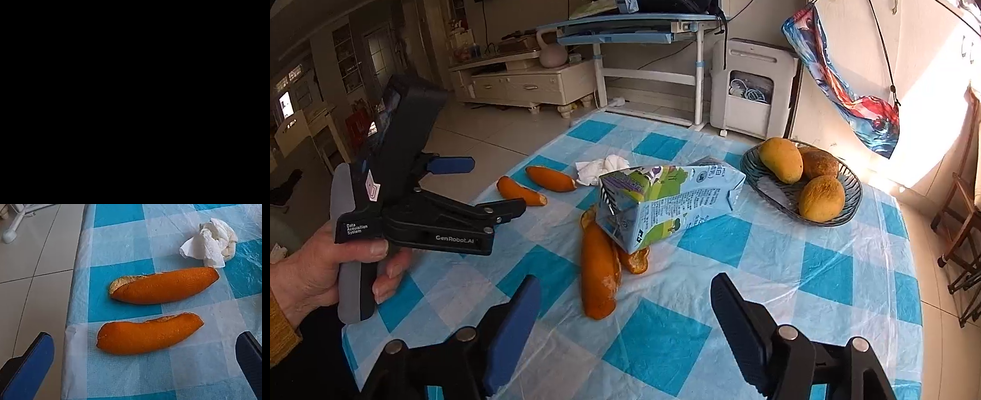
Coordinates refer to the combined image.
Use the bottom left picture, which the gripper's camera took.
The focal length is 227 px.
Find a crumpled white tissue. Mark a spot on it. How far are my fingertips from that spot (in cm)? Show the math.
Where the fingertips would meet: pixel (142, 330), depth ≈ 13.1 cm
Crumpled white tissue: pixel (209, 243), depth ≈ 17.1 cm
Ahead = object depth − fingertip depth = 17.1 − 13.1 = 4.0 cm
Right of the fingertips ≈ 5.2 cm
Down from the fingertips ≈ -5.7 cm
Total distance = √(ahead² + right² + down²) = √(4.0² + 5.2² + (-5.7)²) = 8.7 cm
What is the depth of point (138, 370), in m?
0.134
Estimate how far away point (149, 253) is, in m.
0.201
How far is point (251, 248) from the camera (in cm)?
18.6
